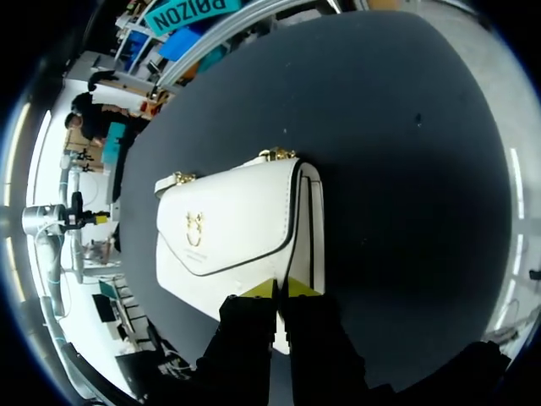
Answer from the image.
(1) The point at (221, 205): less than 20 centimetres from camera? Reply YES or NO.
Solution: YES
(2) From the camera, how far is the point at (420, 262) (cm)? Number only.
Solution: 9.9
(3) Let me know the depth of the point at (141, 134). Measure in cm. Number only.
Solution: 51.5
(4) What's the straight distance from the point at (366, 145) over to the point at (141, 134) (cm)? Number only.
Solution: 78.1
